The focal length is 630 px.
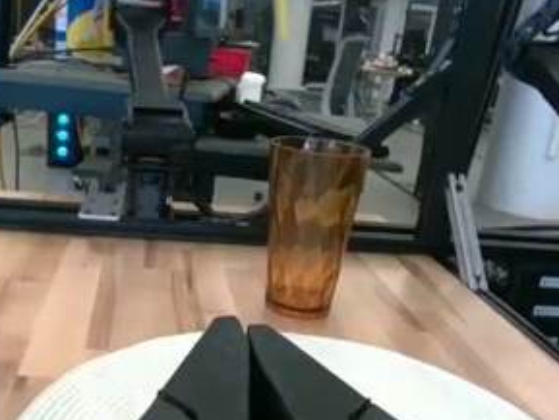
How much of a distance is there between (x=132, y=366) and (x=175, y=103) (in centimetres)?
38.8

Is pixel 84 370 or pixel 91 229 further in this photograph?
pixel 91 229

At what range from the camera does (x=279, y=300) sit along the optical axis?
53.1cm

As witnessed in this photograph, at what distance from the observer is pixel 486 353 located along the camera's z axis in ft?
1.648

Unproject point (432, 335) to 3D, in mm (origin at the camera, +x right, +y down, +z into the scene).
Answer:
(121, 102, 518)

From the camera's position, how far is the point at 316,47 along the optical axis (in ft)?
14.199

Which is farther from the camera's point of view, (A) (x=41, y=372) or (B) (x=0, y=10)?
(B) (x=0, y=10)

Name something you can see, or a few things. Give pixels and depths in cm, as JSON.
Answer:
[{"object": "placemat", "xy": [441, 409], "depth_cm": 39.2}]

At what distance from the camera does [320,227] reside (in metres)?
0.501

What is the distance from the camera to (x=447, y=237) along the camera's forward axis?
73.0 centimetres

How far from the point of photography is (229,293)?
0.533 m

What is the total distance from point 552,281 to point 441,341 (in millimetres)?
426

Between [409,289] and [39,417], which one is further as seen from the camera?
[409,289]

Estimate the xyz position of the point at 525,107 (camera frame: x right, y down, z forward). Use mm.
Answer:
(1260, -527, 3484)

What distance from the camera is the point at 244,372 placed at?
0.273 ft

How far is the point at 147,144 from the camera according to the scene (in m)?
0.700

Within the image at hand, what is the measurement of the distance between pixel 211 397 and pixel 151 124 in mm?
650

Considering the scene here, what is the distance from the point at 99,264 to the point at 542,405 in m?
0.364
